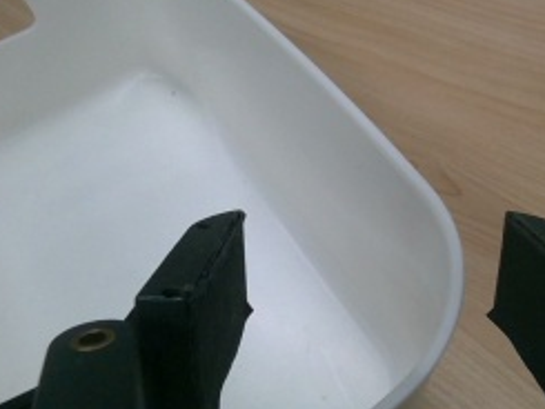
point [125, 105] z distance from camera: 12.1 inches
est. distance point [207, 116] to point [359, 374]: 6.7 inches
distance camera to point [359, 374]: 7.0 inches
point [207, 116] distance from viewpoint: 11.2 inches
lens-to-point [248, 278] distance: 8.5 inches
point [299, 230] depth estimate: 8.8 inches
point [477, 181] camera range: 8.5 inches
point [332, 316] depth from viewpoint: 7.7 inches
